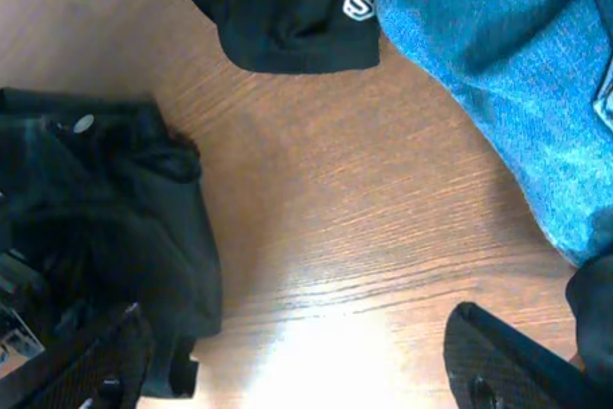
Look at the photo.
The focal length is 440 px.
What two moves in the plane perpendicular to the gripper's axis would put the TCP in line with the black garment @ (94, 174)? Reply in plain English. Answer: It's 15.5 cm left and 7.3 cm down.
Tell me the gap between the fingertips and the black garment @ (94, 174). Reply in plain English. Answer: 28.4 cm, roughly.
